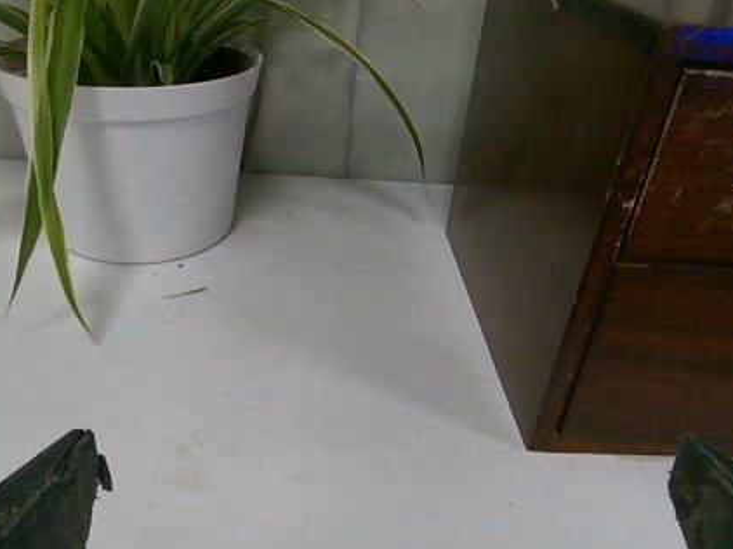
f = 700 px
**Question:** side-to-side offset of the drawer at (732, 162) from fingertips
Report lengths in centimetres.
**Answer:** 15.2 cm right

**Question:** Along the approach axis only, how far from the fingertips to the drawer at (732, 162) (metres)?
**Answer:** 0.183 m

